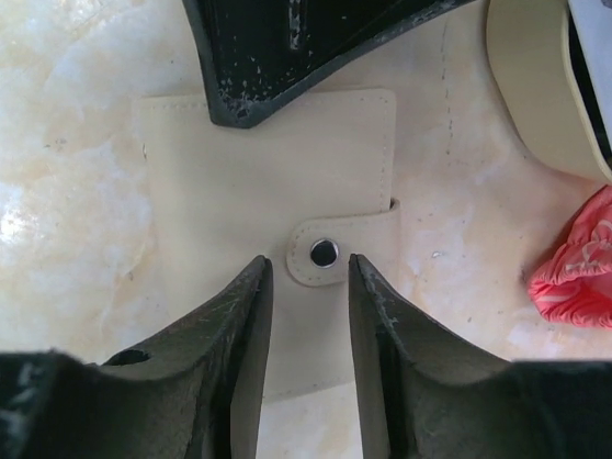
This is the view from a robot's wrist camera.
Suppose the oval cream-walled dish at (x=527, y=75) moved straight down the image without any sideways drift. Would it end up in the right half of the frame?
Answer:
yes
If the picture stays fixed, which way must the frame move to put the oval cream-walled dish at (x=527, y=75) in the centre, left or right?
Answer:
right
